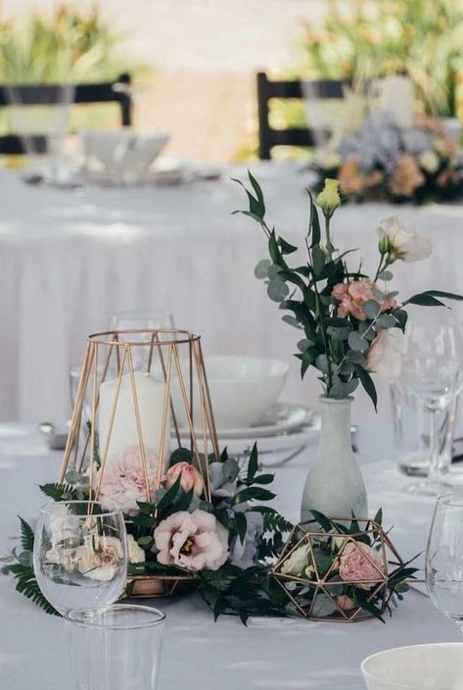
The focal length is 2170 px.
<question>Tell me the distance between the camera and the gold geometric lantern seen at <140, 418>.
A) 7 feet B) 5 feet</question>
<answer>A</answer>
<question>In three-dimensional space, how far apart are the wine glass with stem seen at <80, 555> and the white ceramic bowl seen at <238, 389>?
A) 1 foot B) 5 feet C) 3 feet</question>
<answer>C</answer>
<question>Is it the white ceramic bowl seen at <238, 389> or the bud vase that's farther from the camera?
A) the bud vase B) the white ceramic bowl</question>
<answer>B</answer>
